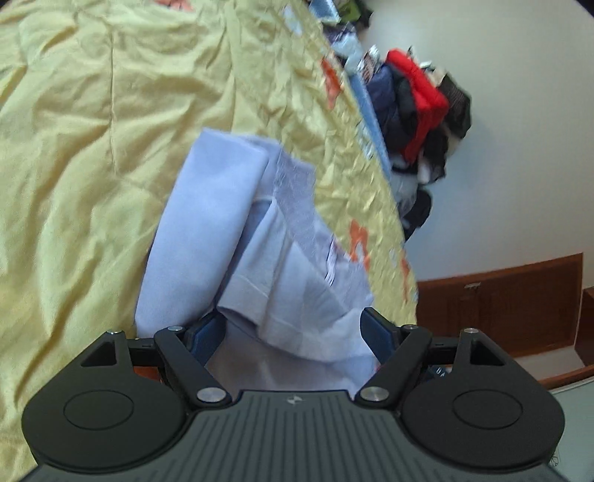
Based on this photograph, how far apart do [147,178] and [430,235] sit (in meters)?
2.193

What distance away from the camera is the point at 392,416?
5.2 centimetres

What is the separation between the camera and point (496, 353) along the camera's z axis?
0.069 meters

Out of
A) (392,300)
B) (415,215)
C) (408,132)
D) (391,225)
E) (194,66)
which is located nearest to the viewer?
(194,66)

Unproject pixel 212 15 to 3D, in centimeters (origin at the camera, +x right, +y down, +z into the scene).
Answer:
(-7.3, -20.7, 17.6)

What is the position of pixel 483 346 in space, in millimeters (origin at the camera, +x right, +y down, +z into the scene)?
(64, 33, 73)

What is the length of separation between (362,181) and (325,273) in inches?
11.30

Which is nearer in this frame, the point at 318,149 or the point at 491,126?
the point at 318,149

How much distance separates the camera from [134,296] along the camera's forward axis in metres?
0.114

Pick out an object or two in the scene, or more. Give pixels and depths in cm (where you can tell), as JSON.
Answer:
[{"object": "lilac garment", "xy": [238, 230], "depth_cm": 13.8}, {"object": "lace panel", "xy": [297, 193]}]

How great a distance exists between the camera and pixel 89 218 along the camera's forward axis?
0.098 m

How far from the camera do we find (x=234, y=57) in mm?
200

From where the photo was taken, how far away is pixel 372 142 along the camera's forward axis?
0.671 meters

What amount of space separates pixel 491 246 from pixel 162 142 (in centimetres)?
230.5

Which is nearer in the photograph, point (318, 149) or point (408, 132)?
point (318, 149)

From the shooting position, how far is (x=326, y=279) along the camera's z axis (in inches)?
11.23

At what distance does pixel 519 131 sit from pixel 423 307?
167.3 cm

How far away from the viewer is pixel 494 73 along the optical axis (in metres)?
1.433
